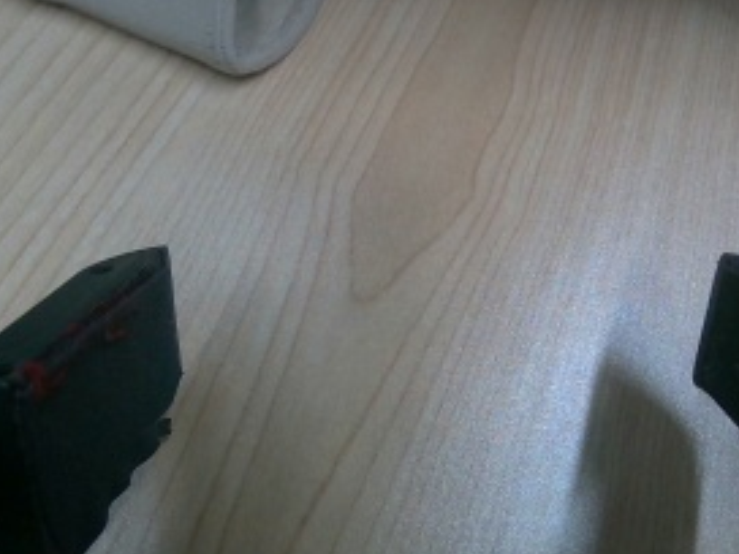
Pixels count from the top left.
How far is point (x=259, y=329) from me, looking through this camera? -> 10.5cm
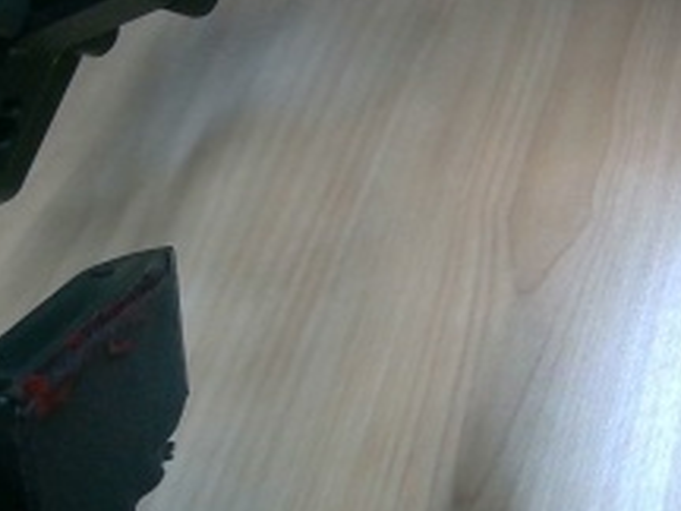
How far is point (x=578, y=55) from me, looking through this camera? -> 21.7cm
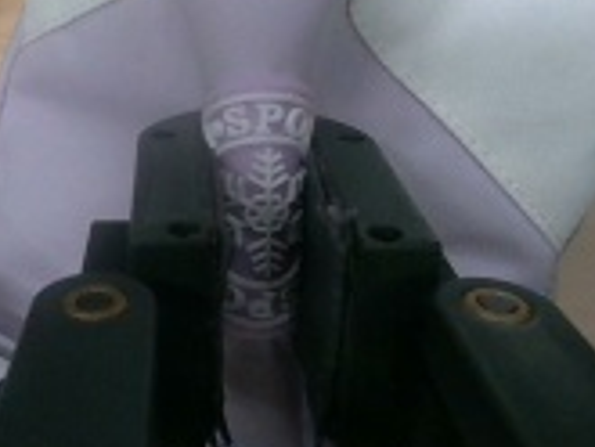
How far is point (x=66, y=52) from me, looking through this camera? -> 15.4cm
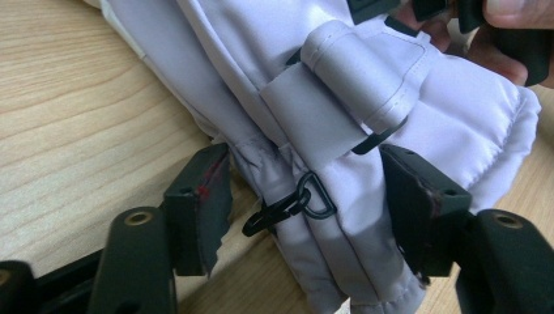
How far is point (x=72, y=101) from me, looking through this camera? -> 10.0cm
